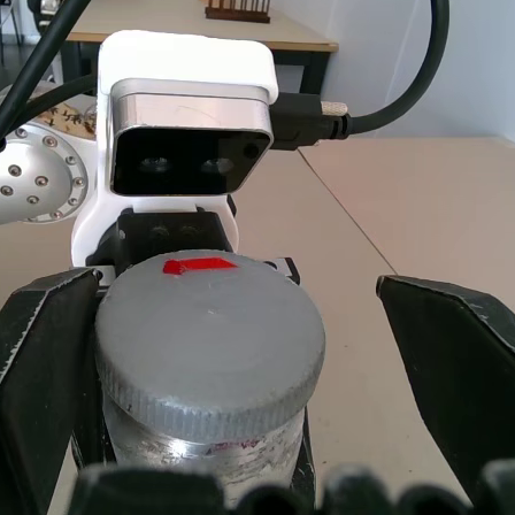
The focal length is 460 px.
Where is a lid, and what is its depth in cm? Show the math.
Pixel: (207, 333)
Edge pixels: (98, 346), (324, 346)
Size in pixels = 324 - 98 = 226 px
Actual size: about 4.3 cm
Depth = focal length * actual size / size in pixels = 460 * 4.3 / 226 = 8.8 cm
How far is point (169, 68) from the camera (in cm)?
11.3
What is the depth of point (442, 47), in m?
0.14
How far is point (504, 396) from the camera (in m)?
0.07
